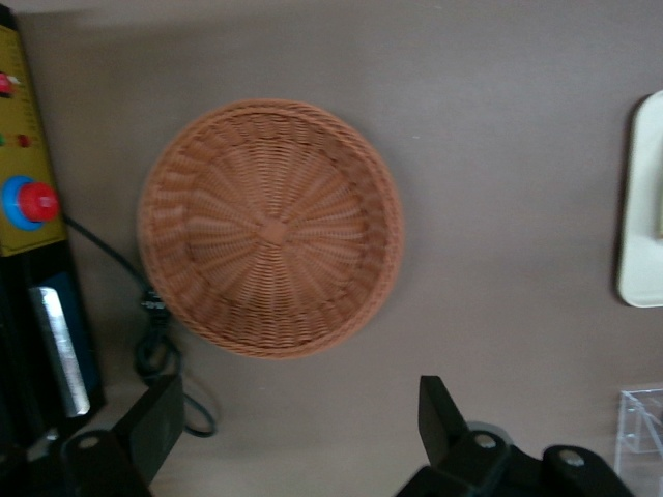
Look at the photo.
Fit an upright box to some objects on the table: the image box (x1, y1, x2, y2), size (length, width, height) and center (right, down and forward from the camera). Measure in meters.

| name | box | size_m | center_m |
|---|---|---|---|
| brown wicker basket | [139, 99, 403, 358] | [0.283, 0.282, 0.057] | [-0.067, -0.017, 0.474] |

